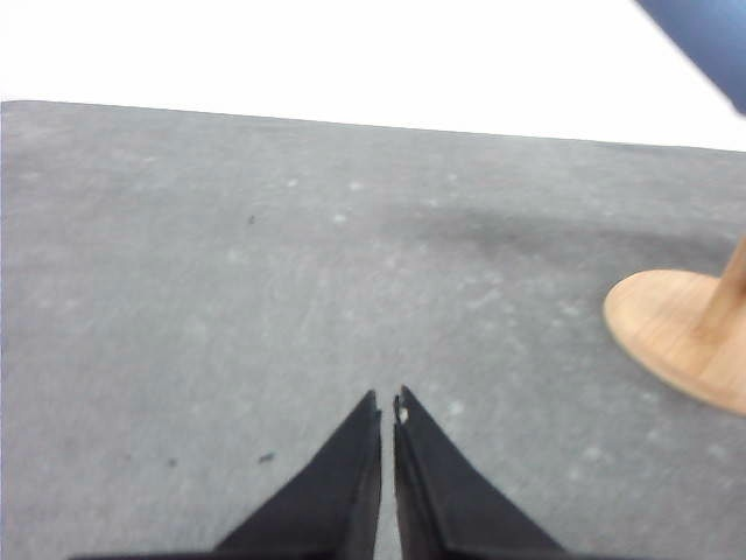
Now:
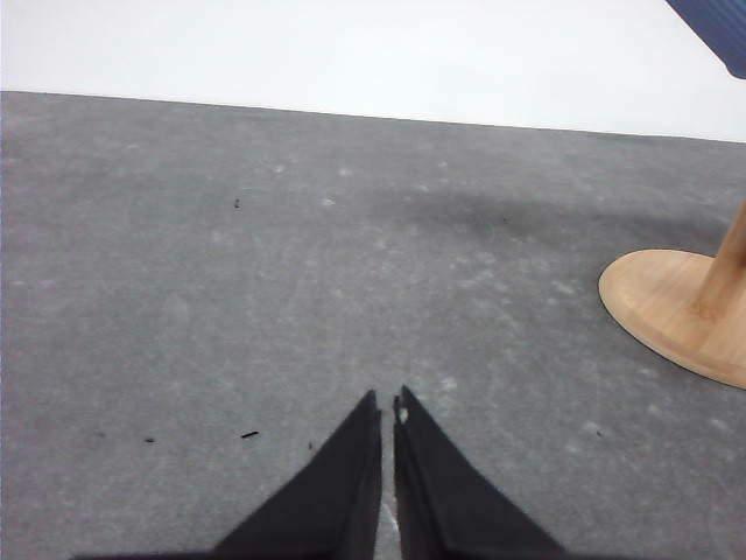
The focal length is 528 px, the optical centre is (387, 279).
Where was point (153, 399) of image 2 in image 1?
[175, 422]
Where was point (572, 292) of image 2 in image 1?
[578, 313]
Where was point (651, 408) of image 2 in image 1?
[651, 435]
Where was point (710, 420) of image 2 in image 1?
[709, 448]
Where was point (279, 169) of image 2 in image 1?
[291, 183]
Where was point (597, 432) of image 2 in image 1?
[598, 458]
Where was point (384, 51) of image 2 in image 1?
[395, 63]
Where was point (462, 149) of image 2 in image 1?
[471, 162]
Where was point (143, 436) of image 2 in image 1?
[167, 459]
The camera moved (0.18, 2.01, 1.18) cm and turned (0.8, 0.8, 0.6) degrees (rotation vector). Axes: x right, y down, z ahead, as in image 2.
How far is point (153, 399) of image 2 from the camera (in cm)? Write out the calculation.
Same point in image 1: (175, 422)
Lens distortion: small
Corrected for the turn = (175, 422) rotated by (-0.8, -0.8, -0.6) degrees = (167, 433)
Disparity in y = 433 - 399 = 34 px
Pixels from centre = 433 - 279 = 154 px
Depth = (focal length × move down - pixels from centre × move ahead) / disparity = (528 × 2.01 - 154 × 1.18) / 34 = (1061.28 - 181.72) / 34 = 879.56 / 34 = 25.9 cm
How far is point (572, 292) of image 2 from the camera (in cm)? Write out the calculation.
Same point in image 1: (578, 313)
Lens distortion: small
Corrected for the turn = (578, 313) rotated by (-0.8, -0.8, -0.6) degrees = (570, 318)
Disparity in y = 318 - 292 = 26 px
Pixels from centre = 318 - 279 = 39 px
Depth = (focal length × move down - pixels from centre × move ahead) / disparity = (528 × 2.01 - 39 × 1.18) / 26 = (1061.28 - 46.02) / 26 = 1015.26 / 26 = 39.0 cm
